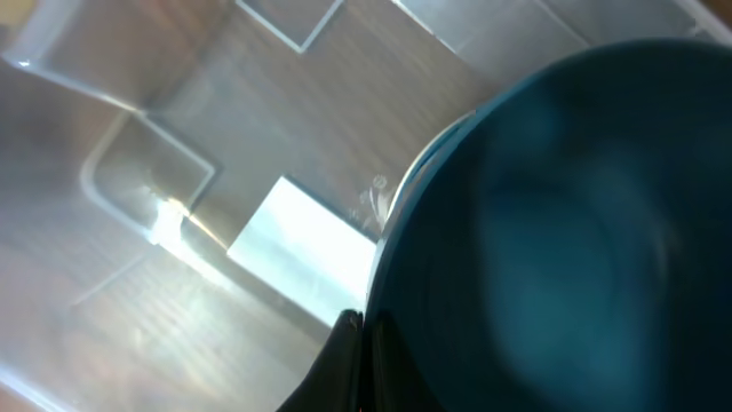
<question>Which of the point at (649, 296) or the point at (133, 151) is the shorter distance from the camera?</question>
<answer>the point at (649, 296)</answer>
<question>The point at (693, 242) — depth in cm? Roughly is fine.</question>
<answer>14 cm</answer>
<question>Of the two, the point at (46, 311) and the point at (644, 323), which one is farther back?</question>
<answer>the point at (46, 311)</answer>
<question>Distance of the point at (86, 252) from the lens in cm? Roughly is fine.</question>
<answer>27 cm</answer>
